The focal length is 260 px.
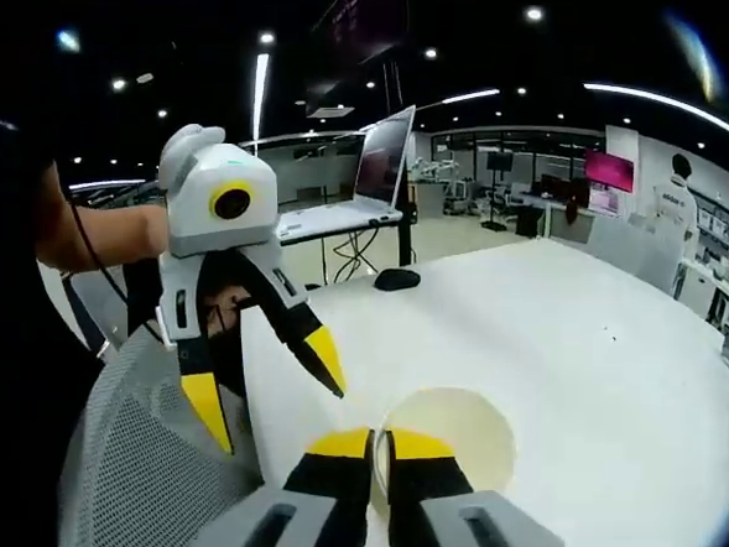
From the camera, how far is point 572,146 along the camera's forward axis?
331.1 cm

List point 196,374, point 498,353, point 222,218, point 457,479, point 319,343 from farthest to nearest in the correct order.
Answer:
point 498,353 → point 319,343 → point 222,218 → point 196,374 → point 457,479

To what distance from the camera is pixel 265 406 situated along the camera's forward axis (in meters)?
0.283

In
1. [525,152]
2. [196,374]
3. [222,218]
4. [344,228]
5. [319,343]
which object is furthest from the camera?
[525,152]

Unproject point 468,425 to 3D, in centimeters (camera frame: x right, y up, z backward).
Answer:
(5.5, -7.9, -11.2)

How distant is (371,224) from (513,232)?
4.375m

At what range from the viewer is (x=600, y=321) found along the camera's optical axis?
0.378 m

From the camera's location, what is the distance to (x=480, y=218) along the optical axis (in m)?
4.761

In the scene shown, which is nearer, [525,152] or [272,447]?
[272,447]

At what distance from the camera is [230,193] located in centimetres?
13.2

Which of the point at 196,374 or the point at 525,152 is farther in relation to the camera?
the point at 525,152

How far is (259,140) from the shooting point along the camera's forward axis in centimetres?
530.9

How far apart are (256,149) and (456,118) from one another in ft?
14.759

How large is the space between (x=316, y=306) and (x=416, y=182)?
4914 millimetres

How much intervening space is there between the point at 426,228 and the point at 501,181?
6.746ft

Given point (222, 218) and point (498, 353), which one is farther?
point (498, 353)

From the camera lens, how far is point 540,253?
2.567 ft

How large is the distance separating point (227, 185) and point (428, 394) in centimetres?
15.9

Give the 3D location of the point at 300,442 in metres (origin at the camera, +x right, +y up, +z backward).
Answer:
(-0.073, -0.181, -0.234)

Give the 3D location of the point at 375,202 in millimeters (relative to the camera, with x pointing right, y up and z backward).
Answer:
(26, 173, -615)

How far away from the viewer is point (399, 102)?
57.6cm

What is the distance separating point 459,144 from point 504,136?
1041 millimetres

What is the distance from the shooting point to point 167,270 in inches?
5.35
